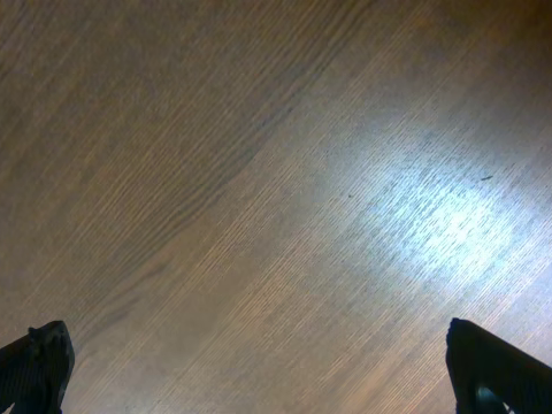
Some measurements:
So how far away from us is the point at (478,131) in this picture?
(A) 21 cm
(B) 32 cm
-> B
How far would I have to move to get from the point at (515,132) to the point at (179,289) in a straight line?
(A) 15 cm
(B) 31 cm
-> B
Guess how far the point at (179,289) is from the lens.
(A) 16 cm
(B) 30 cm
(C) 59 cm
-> B
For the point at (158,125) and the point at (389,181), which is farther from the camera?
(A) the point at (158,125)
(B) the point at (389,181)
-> B
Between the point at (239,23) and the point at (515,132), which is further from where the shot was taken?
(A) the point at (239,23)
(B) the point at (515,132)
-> B
